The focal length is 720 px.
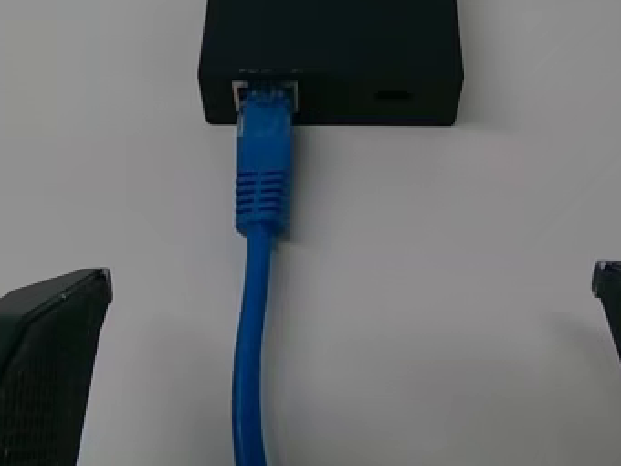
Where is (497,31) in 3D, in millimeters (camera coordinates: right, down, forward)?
(43, -46, 167)

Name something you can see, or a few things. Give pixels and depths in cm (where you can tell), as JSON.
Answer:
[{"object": "small flat matte-black box", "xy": [333, 19], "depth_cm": 14.8}, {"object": "thin bright-blue ethernet cable", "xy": [251, 391]}]

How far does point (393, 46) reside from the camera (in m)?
0.14

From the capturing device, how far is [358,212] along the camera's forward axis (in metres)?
0.14

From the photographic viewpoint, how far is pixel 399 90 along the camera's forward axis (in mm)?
146

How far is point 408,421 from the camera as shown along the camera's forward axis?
12.2 cm

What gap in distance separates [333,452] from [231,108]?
72 millimetres

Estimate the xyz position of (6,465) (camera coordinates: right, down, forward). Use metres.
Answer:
(-0.028, 0.021, 0.065)

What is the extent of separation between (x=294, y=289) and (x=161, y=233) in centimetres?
2.9

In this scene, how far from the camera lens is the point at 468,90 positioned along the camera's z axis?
159 mm

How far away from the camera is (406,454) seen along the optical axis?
0.391 feet

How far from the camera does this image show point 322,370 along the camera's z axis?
126 mm

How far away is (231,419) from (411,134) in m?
0.07

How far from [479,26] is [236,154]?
0.07 m

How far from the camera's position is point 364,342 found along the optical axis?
0.13 metres
